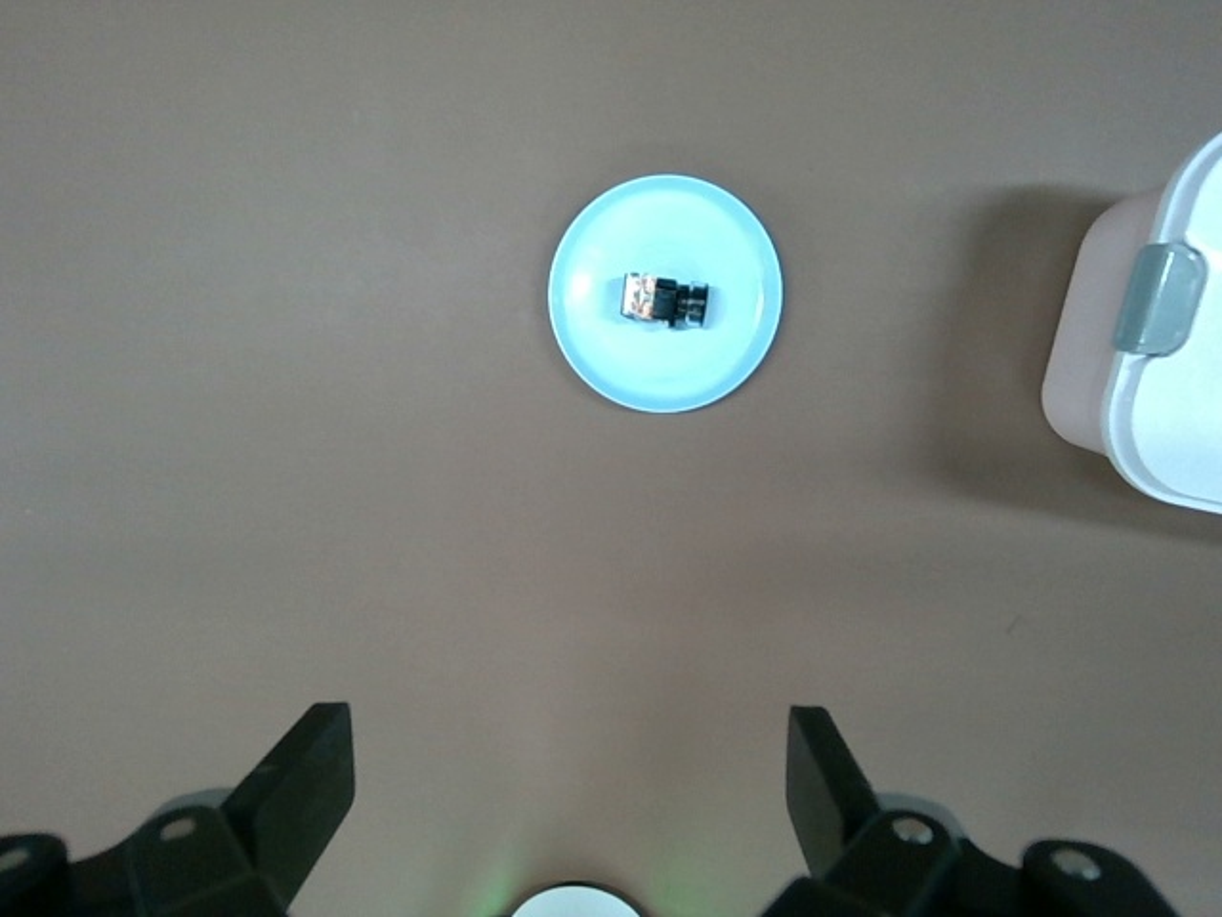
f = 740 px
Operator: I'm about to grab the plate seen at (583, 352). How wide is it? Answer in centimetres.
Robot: 18.7
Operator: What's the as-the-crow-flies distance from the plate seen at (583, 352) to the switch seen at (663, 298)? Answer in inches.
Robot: 3.2
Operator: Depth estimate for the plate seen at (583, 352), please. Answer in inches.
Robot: 23.9
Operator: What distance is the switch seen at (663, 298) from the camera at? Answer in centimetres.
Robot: 57.6
